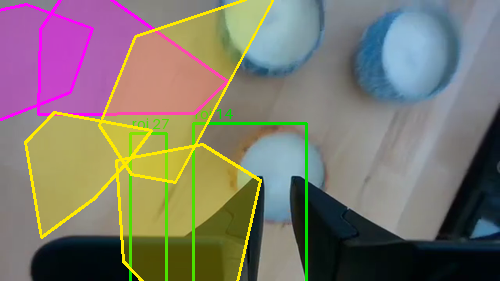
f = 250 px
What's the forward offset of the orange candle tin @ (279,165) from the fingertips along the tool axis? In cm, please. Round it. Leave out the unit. 4
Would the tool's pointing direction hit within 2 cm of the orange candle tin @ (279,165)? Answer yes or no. Yes
